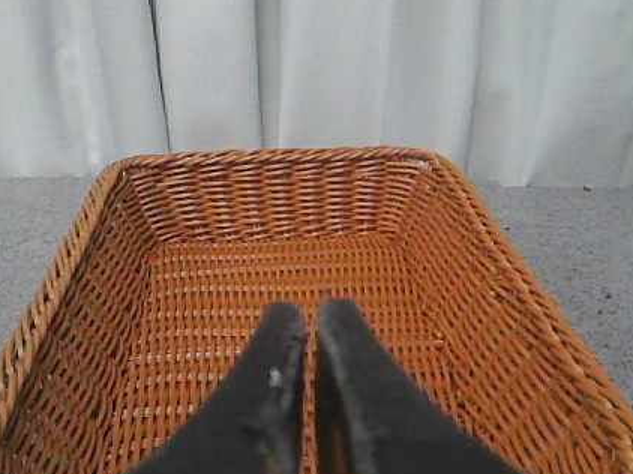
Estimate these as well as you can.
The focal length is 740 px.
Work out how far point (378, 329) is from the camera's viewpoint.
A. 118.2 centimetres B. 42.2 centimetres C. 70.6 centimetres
B.
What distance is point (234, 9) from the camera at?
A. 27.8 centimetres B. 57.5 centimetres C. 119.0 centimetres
B.
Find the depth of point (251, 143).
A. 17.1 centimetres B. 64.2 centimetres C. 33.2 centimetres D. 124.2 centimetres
B.
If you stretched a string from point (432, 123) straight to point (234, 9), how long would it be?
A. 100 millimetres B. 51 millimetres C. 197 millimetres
C.
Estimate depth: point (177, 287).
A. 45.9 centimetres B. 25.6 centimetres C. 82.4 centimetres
A.
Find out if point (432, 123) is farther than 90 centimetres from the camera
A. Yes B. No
B.
